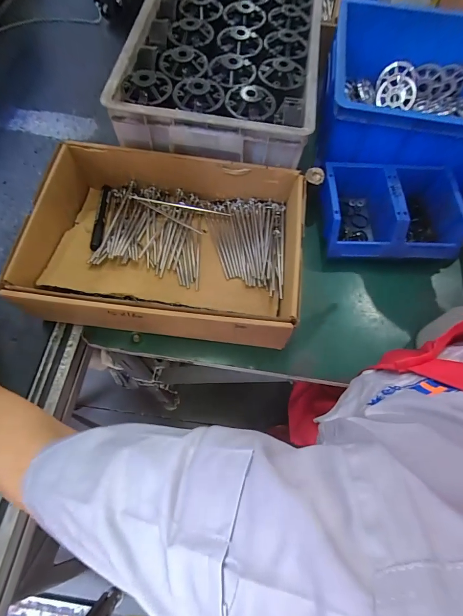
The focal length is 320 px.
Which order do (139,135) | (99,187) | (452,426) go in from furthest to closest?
1. (99,187)
2. (139,135)
3. (452,426)

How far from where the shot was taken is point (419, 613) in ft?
0.273

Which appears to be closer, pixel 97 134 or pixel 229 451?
pixel 229 451

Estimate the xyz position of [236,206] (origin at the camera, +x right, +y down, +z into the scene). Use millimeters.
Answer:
(8, -169, 545)

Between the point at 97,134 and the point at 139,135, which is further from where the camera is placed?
the point at 97,134

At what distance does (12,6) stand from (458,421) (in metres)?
1.268

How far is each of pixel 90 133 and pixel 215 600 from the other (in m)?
0.758

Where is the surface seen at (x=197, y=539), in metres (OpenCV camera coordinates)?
(-0.015, 0.102, 0.137)

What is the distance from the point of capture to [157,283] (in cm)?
45.5

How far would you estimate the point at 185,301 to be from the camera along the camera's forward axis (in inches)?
17.54

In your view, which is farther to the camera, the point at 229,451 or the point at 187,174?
the point at 187,174

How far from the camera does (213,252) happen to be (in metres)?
0.495

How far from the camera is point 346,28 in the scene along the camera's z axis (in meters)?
0.583

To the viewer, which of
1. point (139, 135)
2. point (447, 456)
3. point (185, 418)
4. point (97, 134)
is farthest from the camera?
point (185, 418)

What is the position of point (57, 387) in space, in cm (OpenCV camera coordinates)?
(-23.8, 10.9, 43.3)

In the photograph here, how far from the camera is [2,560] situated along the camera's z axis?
368 millimetres

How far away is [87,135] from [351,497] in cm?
75.6

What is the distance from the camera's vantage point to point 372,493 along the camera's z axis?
4.49 inches

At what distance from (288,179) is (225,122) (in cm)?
12.2

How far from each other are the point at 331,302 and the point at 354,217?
0.173 metres

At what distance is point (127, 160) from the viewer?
50.6cm

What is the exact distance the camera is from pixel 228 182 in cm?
51.5

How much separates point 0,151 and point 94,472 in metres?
0.702
